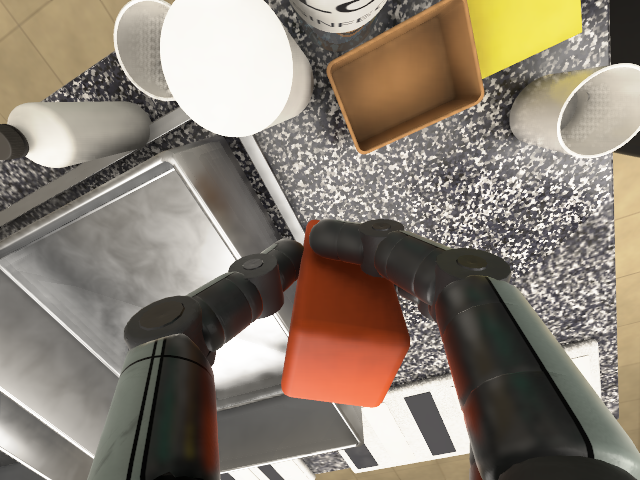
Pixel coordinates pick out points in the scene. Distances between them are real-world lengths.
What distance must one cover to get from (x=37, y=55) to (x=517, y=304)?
1812 millimetres

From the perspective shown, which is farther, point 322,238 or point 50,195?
point 50,195

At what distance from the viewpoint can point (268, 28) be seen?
0.180m

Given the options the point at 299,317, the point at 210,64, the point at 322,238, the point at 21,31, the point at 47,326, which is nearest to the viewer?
the point at 299,317

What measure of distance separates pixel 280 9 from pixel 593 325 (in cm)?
70.2

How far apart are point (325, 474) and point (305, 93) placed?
3.148 meters

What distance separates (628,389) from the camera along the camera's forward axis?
1.841 m

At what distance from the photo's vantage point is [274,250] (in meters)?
0.116

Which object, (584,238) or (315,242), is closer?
(315,242)

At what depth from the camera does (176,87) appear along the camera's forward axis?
0.198 meters

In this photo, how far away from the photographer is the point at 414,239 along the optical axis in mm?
89

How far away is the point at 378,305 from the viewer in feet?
0.316

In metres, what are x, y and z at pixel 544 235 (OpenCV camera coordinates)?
(0.345, -0.007, 0.434)

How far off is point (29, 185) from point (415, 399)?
0.794 meters

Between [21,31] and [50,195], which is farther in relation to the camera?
[21,31]

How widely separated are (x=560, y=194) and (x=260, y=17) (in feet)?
1.478

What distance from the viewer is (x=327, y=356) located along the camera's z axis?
88 millimetres

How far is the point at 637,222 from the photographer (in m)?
1.345

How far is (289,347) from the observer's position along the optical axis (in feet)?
0.294

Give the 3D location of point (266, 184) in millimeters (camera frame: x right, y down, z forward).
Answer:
(-77, -80, 410)

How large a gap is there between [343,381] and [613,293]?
0.616m

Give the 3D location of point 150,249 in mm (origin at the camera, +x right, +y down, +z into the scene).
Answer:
(-283, 16, 472)

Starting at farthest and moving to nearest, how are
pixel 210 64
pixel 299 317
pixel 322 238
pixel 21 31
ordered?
1. pixel 21 31
2. pixel 210 64
3. pixel 322 238
4. pixel 299 317
